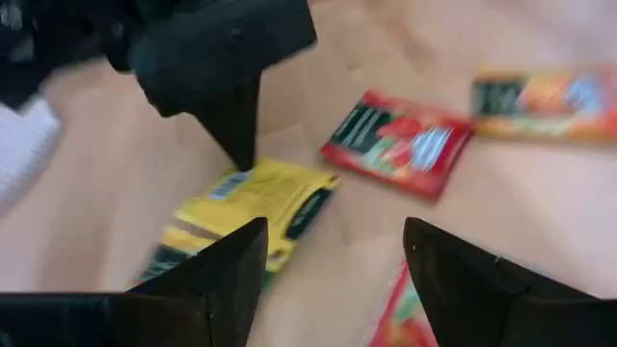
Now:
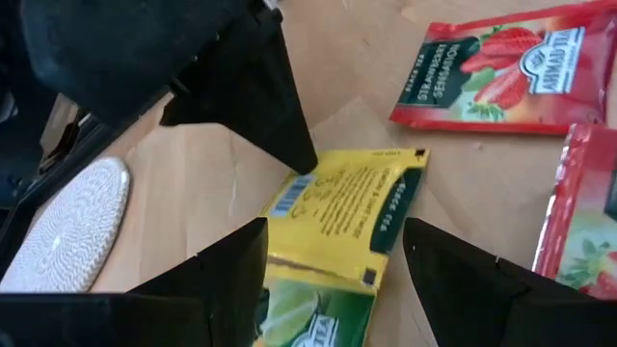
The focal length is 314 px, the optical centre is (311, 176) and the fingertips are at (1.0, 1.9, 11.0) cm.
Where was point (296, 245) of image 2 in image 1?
[226, 225]
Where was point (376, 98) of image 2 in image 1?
[313, 130]
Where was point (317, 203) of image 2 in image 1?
[249, 196]
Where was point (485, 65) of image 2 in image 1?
[392, 134]
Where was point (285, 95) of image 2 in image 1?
[247, 105]
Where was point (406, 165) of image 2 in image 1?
[321, 185]
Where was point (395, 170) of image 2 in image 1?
[313, 187]
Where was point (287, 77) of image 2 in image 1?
[255, 97]
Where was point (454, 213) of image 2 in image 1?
[345, 228]
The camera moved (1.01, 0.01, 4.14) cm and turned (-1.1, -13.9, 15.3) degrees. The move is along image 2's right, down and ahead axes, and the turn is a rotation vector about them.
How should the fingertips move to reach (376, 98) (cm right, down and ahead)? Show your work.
Same point in image 1: (313, 130)
Lens distortion: small
With the camera's turn undone = (313, 130) rotated by (1.1, 13.9, -15.3) degrees = (376, 113)
Disparity in y = 113 - 98 = 15 px
Pixels from centre = 113 - 176 = -63 px
Depth = (focal length * move down - pixels from centre * move ahead) / disparity = (314 * 0.01 - (-63) * 4.14) / 15 = (3.14 - (-260.82)) / 15 = 263.96 / 15 = 17.6 cm
Right of the camera = (x - centre x) * depth / focal length = (376 - 311) * 17.6 / 314 = 3.6 cm
Down from the camera = (y - centre y) * depth / focal length = (98 - 176) * 17.6 / 314 = -4.4 cm
Offset = (right, down, depth) - fingertips = (3.6, -4.4, 17.6) - (1.0, 1.9, 11.0) = (2.6, -6.3, 6.6) cm
Between the fingers? no
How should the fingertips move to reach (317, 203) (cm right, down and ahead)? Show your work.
Same point in image 1: (249, 196)
Lens distortion: small
With the camera's turn undone = (249, 196) rotated by (1.1, 13.9, -15.3) degrees = (332, 195)
Disparity in x = 332 - 317 = 15 px
Pixels from centre = 332 - 311 = 21 px
Depth = (focal length * move right - pixels from centre * move ahead) / disparity = (314 * 1.01 - 21 * 4.14) / 15 = (317.14 - 86.94) / 15 = 230.2 / 15 = 15.3 cm
Right of the camera = (x - centre x) * depth / focal length = (317 - 311) * 15.3 / 314 = 0.3 cm
Down from the camera = (y - centre y) * depth / focal length = (203 - 176) * 15.3 / 314 = 1.3 cm
Offset = (right, down, depth) - fingertips = (0.3, 1.3, 15.3) - (1.0, 1.9, 11.0) = (-0.7, -0.6, 4.3) cm
Between the fingers? no
